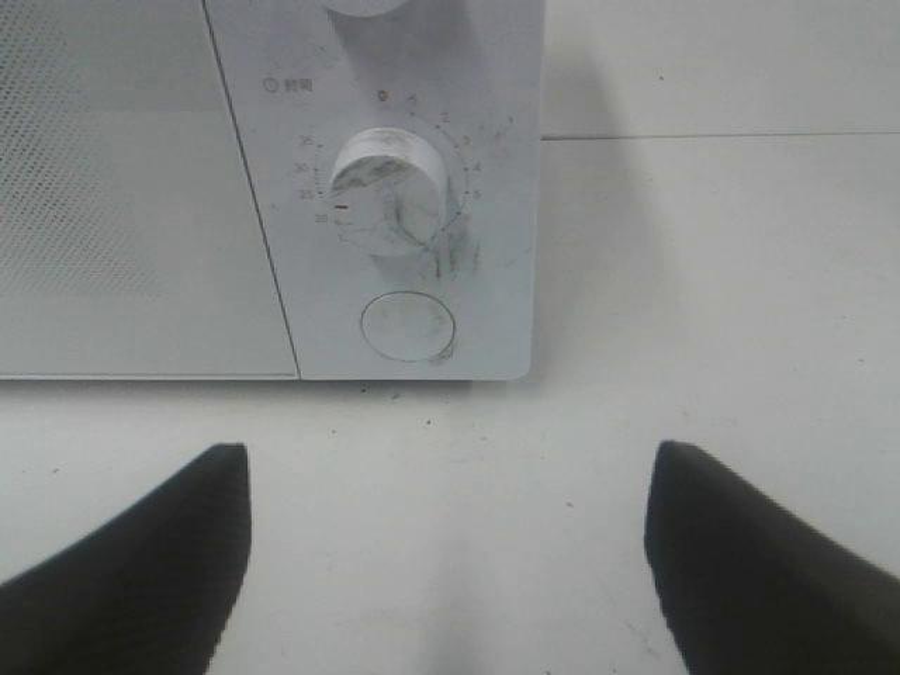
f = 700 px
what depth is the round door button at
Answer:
About 26.4 cm.
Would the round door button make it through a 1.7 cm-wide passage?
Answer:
No.
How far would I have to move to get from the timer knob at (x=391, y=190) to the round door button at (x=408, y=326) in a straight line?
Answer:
About 7.0 cm.
